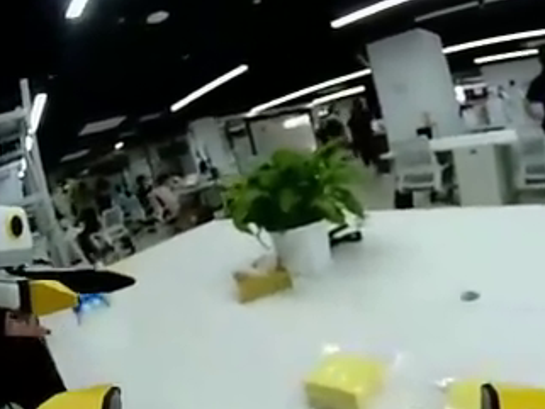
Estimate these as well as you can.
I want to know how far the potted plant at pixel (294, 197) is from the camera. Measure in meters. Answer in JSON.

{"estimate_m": 0.792}

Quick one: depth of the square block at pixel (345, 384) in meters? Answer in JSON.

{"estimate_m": 0.388}

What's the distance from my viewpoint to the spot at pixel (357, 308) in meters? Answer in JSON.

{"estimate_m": 0.653}

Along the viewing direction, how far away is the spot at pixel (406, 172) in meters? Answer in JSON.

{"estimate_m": 3.516}

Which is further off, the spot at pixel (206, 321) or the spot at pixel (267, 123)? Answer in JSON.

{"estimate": "spot at pixel (267, 123)"}

